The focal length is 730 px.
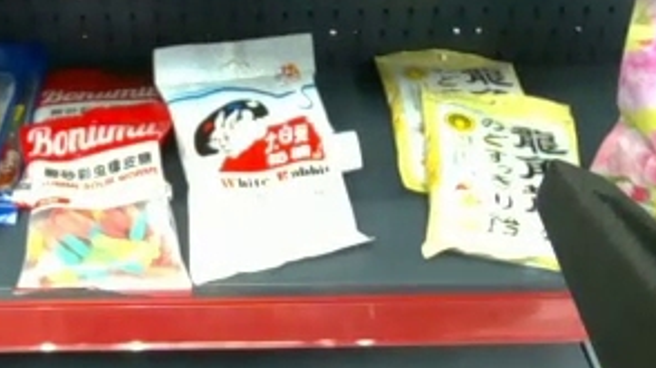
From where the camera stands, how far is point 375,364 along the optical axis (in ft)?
3.074

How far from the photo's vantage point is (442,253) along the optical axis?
0.580 meters

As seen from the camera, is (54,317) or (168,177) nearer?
(54,317)

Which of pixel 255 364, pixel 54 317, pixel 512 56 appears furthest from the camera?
pixel 255 364

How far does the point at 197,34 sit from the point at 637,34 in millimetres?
371

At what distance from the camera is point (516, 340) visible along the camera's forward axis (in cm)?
58.2

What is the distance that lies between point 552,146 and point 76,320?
413mm

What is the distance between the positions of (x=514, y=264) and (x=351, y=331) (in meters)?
0.133

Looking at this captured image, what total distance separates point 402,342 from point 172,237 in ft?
0.622

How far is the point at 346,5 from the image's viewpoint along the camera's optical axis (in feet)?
2.336

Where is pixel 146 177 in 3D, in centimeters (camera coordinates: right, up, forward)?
(-13.9, 0.5, 54.9)

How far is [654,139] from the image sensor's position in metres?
0.597

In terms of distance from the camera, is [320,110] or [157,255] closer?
[157,255]

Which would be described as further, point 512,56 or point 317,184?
point 512,56

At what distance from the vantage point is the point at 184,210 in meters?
0.566

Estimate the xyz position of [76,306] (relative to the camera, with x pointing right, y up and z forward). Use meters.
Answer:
(-0.181, -0.089, 0.507)

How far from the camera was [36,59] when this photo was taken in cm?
67.2

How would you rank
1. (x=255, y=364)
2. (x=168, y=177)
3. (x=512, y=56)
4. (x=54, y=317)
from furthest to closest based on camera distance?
(x=255, y=364)
(x=512, y=56)
(x=168, y=177)
(x=54, y=317)

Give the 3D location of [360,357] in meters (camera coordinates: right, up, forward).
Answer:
(0.038, -0.220, 0.936)

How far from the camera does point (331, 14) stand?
2.352ft

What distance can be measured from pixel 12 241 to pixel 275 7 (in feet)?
1.082

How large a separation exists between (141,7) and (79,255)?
0.887ft

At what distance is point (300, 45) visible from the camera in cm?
65.6
